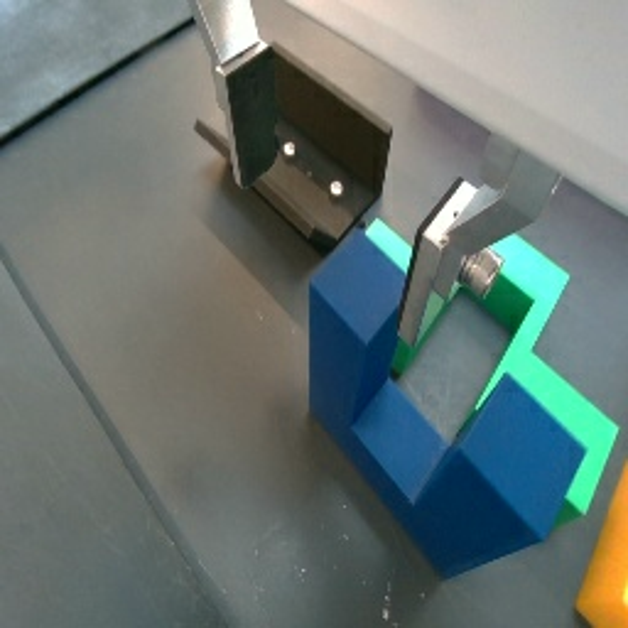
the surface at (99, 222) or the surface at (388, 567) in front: the surface at (388, 567)
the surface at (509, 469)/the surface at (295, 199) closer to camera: the surface at (509, 469)
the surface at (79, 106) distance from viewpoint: 35.4 cm
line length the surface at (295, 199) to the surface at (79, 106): 22.5 cm
